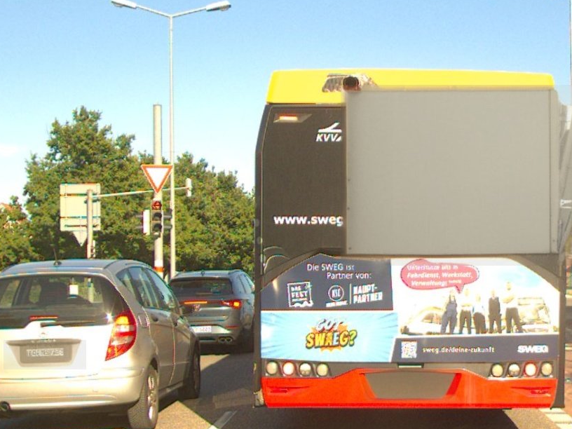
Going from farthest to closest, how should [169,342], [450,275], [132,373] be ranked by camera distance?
[169,342], [132,373], [450,275]

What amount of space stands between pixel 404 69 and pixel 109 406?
13.6 feet

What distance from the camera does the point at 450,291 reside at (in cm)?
891

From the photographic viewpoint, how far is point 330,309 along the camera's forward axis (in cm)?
905

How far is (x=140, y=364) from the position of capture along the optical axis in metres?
10.7

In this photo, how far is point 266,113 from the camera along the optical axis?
9247mm

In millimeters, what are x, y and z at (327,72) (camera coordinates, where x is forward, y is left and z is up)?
(9239, -341, 1094)

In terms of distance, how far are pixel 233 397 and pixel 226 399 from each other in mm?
325

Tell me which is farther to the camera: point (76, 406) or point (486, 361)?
point (76, 406)

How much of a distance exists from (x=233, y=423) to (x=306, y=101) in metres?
3.48

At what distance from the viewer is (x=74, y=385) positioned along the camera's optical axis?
10.4 metres

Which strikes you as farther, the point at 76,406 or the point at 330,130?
the point at 76,406

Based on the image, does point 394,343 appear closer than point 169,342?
Yes

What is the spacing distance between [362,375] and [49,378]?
10.2 ft

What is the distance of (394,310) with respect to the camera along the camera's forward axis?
8990 mm

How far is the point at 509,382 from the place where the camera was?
29.4 feet

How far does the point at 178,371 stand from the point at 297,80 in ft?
13.6

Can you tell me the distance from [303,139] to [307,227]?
67 centimetres

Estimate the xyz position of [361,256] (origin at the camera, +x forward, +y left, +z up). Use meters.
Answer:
(9.05, -0.60, -0.32)

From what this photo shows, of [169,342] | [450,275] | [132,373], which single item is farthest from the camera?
[169,342]

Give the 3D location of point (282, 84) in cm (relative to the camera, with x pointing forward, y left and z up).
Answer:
(923, 2, 99)

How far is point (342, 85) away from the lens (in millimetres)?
9270

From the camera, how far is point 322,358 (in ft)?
29.6
